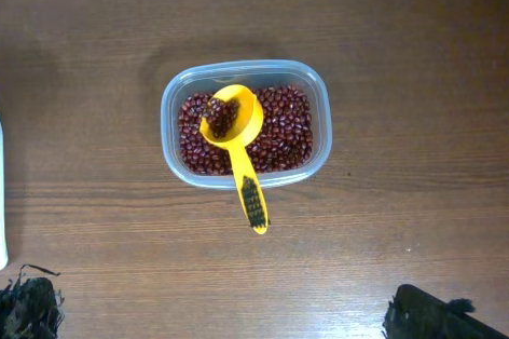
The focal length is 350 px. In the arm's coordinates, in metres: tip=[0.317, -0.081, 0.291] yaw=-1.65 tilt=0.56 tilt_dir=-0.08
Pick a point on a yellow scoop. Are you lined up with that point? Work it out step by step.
Yellow scoop: pixel (245, 129)
Where the gripper would land: (228, 237)
Offset right in the picture ≈ 0.016 m
Offset up in the picture ≈ 0.106 m
Picture right, in the arm's axes = (cos(yaw), sin(yaw)) = (cos(-1.65), sin(-1.65)) = (-0.079, -0.997)
Picture up, in the arm's axes = (-sin(yaw), cos(yaw)) = (0.997, -0.079)
Move = offset right × picture right + offset up × picture up = 0.016 × (-0.079, -0.997) + 0.106 × (0.997, -0.079) = (0.104, -0.024) m
Target = tip + move = (0.317, -0.081) + (0.104, -0.024) = (0.421, -0.105) m
Distance to move = √(0.104² + (-0.024)²) = 0.107 m
Lined up (within 0.02 m)? 0.107 ≥ 0.02, so no
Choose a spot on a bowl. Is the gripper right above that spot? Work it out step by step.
Bowl: pixel (257, 73)
Where the gripper would land: (228, 237)
Offset right in the picture ≈ 0.027 m
Offset up in the picture ≈ 0.163 m
Picture right, in the arm's axes = (cos(yaw), sin(yaw)) = (cos(-1.65), sin(-1.65)) = (-0.079, -0.997)
Picture up, in the arm's axes = (-sin(yaw), cos(yaw)) = (0.997, -0.079)
Move = offset right × picture right + offset up × picture up = 0.027 × (-0.079, -0.997) + 0.163 × (0.997, -0.079) = (0.160, -0.040) m
Target = tip + move = (0.317, -0.081) + (0.160, -0.040) = (0.477, -0.121) m
Distance to move = √(0.160² + (-0.040)²) = 0.165 m
Lined up (within 0.02 m)? 0.165 ≥ 0.02, so no
